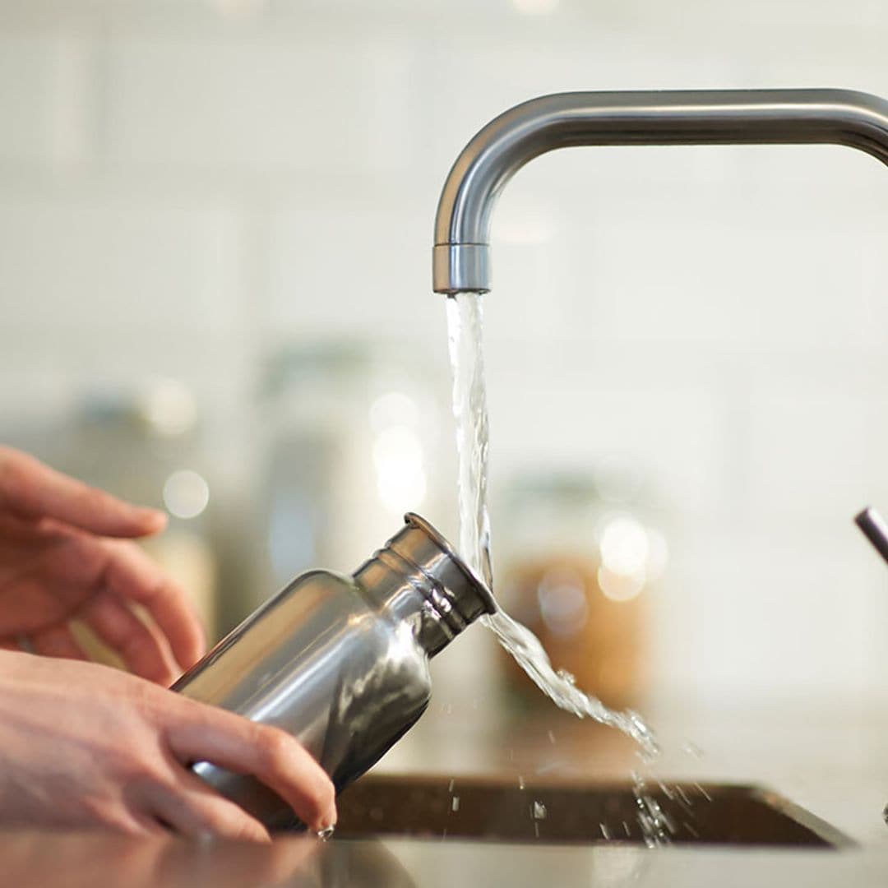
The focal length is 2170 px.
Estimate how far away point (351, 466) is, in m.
1.770
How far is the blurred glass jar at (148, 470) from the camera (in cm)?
176.3
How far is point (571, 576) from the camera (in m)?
1.781
